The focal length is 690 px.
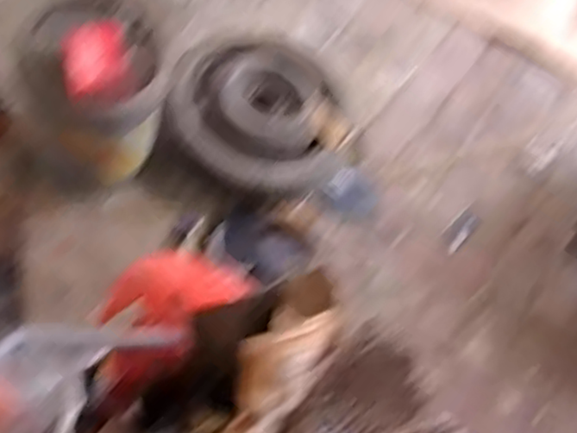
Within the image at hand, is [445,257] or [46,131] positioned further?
[445,257]

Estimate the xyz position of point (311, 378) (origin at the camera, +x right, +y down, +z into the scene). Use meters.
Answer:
(0.028, 0.201, 0.859)

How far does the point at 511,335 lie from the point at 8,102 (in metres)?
1.264

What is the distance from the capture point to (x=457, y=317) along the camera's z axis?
63.58 inches

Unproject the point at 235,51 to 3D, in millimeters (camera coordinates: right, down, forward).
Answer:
(-128, -392, 1628)

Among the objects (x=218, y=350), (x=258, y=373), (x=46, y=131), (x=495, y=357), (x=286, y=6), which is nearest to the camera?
(x=258, y=373)

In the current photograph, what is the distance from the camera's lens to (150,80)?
1.303 m

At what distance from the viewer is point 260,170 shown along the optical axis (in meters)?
1.602

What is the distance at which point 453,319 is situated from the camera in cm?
161.0

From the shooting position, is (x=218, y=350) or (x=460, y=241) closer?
(x=218, y=350)

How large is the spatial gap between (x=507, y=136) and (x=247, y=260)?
791 mm

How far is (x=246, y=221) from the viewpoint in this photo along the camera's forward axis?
5.197 ft

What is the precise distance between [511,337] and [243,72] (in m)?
0.865

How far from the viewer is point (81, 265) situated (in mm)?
1500

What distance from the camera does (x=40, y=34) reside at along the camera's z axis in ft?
4.266

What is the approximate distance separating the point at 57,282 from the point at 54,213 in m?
0.152

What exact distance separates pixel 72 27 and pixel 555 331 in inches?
48.77

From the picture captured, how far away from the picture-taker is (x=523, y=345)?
1598 millimetres

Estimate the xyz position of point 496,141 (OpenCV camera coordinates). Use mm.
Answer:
(535, -193, 1834)

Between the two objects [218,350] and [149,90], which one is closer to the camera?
[218,350]

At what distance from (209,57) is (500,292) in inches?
34.70

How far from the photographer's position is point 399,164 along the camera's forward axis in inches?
68.91

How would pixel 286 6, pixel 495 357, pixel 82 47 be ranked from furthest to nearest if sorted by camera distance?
pixel 286 6
pixel 495 357
pixel 82 47
